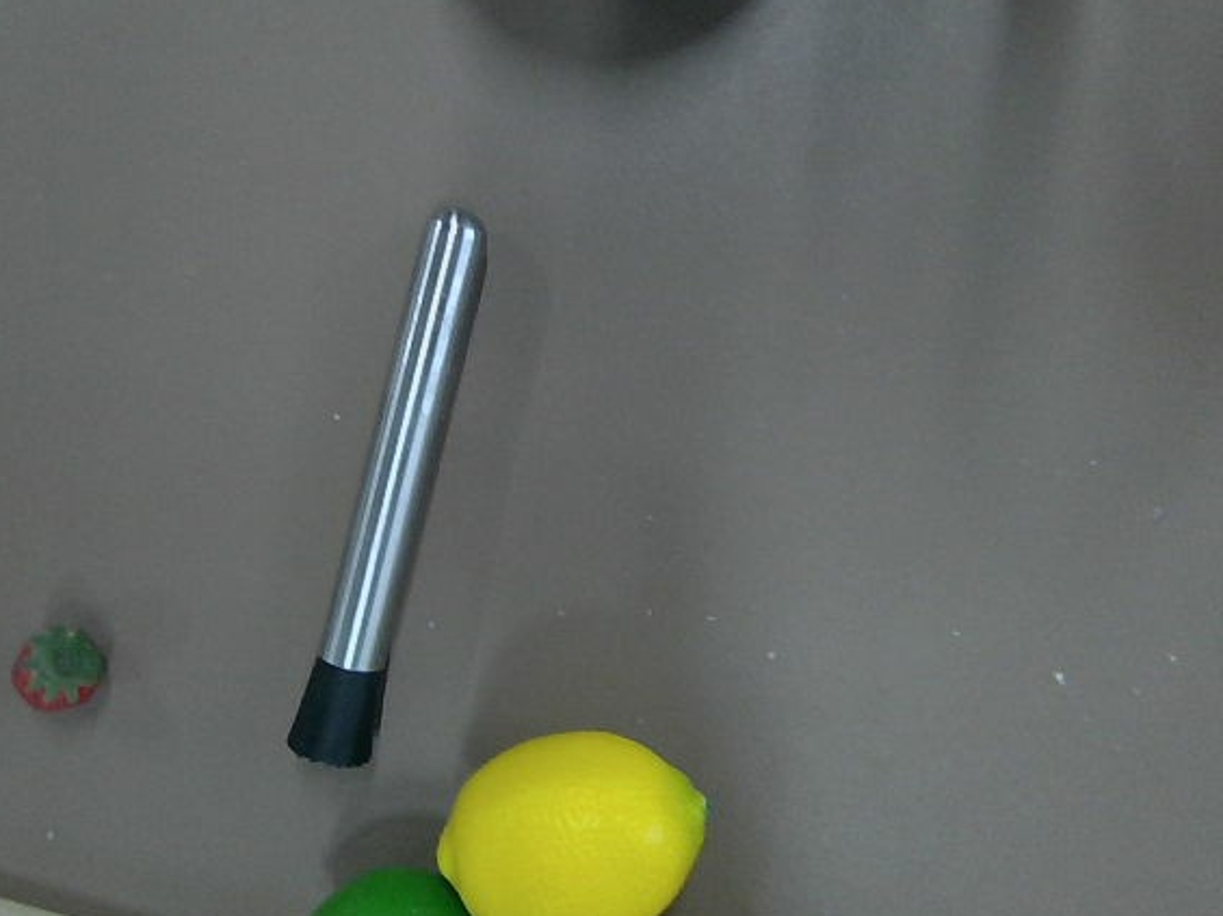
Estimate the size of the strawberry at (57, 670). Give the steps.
Real size ~ 3.3 cm
Endpoints: (30, 638), (85, 702)
Size in pixels = sqrt((85 - 30)**2 + (702 - 638)**2) = 84 px
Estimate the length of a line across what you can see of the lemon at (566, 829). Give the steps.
Real size ~ 8.5 cm
Endpoints: (446, 829), (704, 829)
Size in pixels = 704 - 446 = 258 px
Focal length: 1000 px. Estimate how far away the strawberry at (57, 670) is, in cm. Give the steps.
Distance = focal length * real size / size in pixels = 1000 * 3.3 / 84 = 39.3 cm
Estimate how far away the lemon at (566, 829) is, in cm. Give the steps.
Distance = focal length * real size / size in pixels = 1000 * 8.5 / 258 = 32.9 cm
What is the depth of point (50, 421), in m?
0.412
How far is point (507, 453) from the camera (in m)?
0.379
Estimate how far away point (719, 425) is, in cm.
36.6
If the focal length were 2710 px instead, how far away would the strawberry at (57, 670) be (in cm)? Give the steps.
Distance = focal length * real size / size in pixels = 2710 * 3.3 / 84 = 106.5 cm
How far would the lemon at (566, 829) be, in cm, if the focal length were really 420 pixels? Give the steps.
Distance = focal length * real size / size in pixels = 420 * 8.5 / 258 = 13.8 cm
